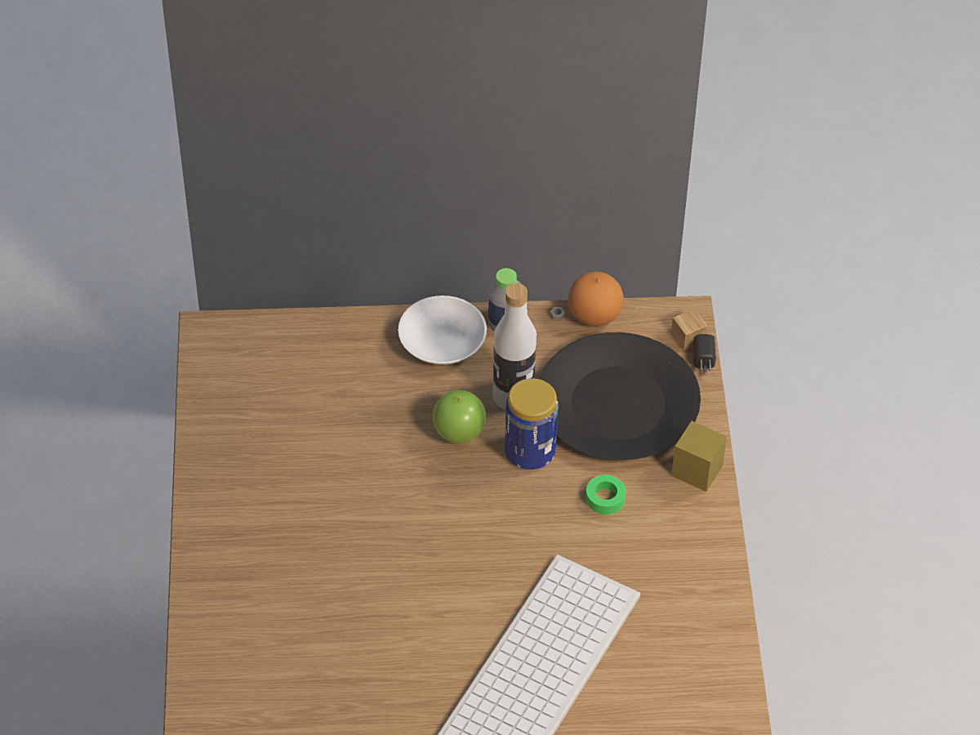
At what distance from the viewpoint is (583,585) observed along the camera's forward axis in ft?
11.283

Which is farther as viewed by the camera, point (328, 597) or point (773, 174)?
point (773, 174)

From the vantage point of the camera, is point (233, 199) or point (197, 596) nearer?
point (197, 596)

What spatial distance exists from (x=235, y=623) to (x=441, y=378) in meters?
0.509

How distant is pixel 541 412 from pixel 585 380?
21.2 centimetres

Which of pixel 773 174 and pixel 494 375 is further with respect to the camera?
pixel 773 174

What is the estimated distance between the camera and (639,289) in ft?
14.175

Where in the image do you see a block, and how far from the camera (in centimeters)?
(698, 456), 351.3 centimeters

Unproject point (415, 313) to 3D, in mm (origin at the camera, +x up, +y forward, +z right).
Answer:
(81, 3738, -111)

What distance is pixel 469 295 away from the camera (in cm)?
431.0

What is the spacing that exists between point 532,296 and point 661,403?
70.9 cm

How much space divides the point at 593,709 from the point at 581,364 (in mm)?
582

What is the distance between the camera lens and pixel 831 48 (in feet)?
16.975

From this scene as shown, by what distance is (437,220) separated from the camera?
163.78 inches

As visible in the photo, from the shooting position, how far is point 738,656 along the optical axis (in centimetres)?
339.0

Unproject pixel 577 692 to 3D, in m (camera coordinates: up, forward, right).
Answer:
(-0.432, 3.337, 0.116)

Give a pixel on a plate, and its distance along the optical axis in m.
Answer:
(621, 395), 3.665 m

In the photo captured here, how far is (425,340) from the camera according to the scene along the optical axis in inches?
146.70

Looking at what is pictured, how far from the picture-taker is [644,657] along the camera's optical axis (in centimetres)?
338.6
